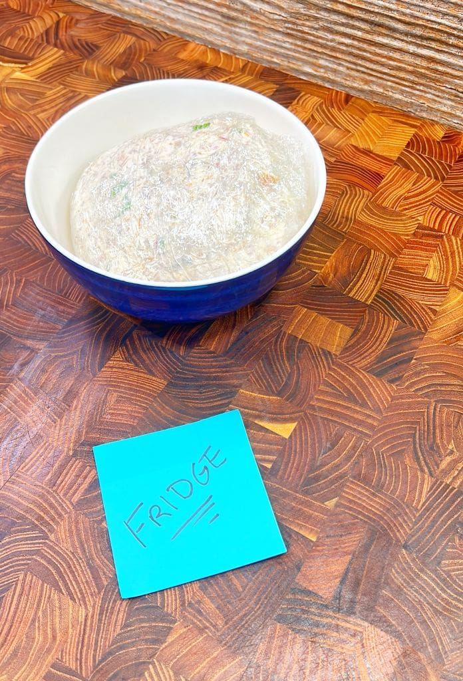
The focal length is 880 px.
Operator: Give an estimate of the overall length of the bowl rim. (in cm) Tell me briefly.
Robot: 14.4 centimeters, roughly.
Operator: Could you tell me the width of the turquoise sticky note, in cm? Tell me briefly.
Robot: About 7.4 centimeters across.
Operator: how far the turquoise sticky note at (184, 504) from the bowl rim at (190, 282)
(in cm) Tell me briefly.
Robot: Close to 10.9 centimeters.
